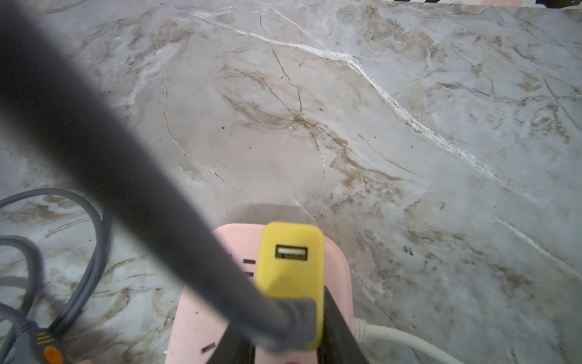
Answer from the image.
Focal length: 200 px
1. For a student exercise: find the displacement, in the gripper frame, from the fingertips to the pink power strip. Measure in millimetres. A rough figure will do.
46 left, then 24 down, then 0 forward
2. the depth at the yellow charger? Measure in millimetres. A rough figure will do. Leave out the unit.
71
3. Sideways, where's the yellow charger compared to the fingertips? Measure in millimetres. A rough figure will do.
4 right
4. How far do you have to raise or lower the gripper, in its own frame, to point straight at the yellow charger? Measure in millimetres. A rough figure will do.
27 up
